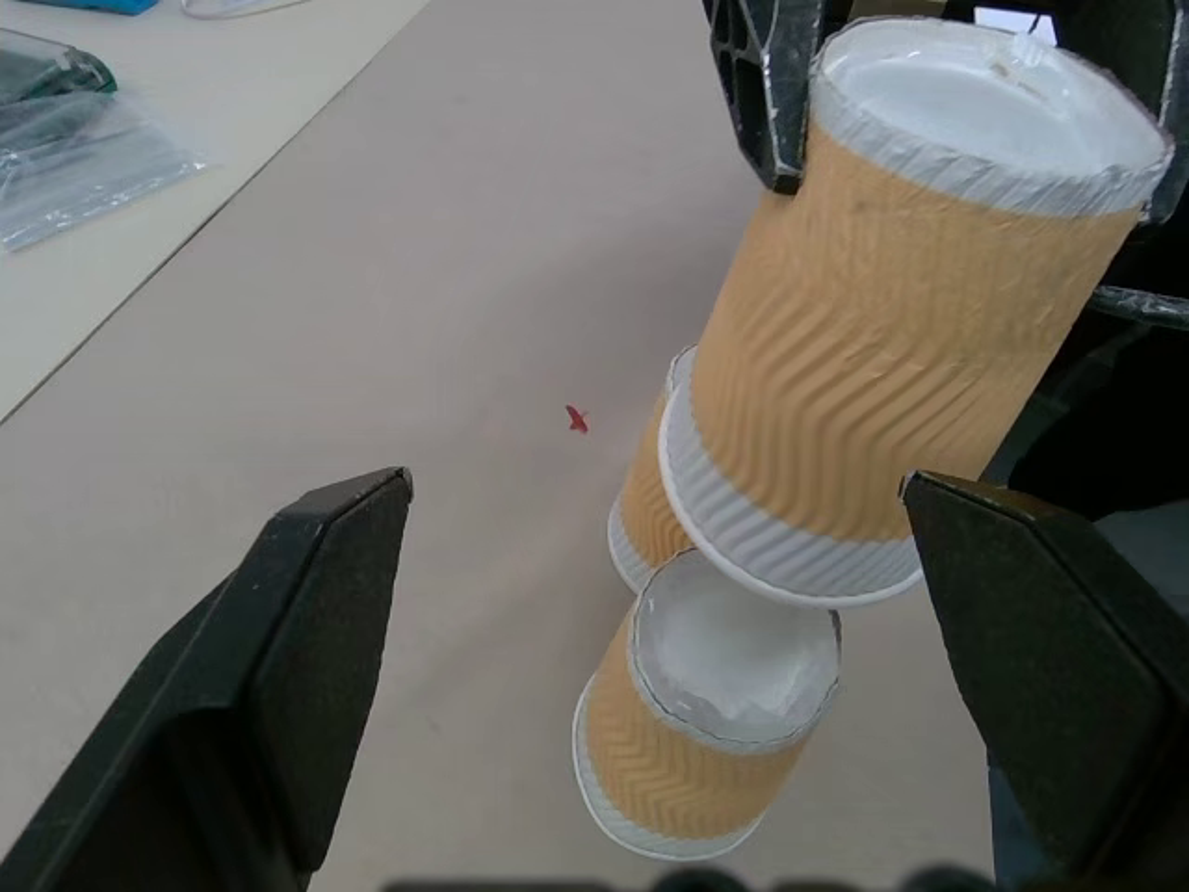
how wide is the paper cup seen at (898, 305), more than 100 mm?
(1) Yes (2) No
2

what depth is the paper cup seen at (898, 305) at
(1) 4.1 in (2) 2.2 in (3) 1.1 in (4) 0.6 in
1

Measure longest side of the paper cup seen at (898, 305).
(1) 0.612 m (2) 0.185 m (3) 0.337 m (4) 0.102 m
4

